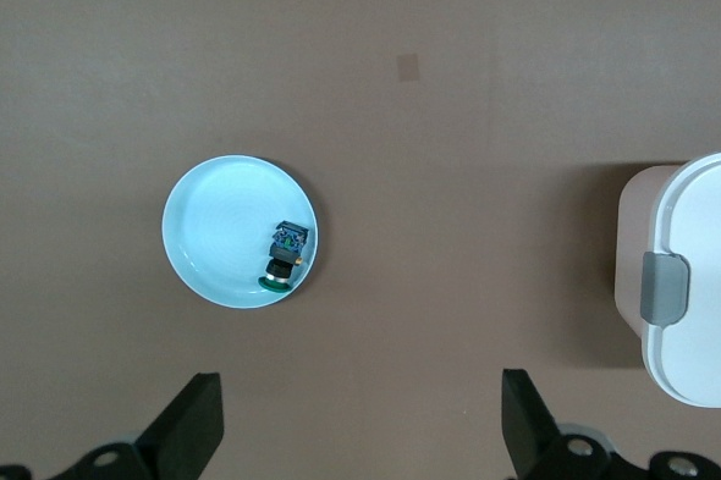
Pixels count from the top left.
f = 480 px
For the blue plate at (x=229, y=202), what's the left/right correction for the gripper?
a) left by 189 millimeters b) right by 189 millimeters
=> a
If I'm looking through this camera, how far away is the blue plate at (x=229, y=202)?
a) 566 millimeters b) 386 millimeters c) 829 millimeters d) 263 millimeters
=> a
Which way in the onboard image, up or down, gets the tool pointing at the blue plate at (x=229, y=202)?
a) up b) down
=> a
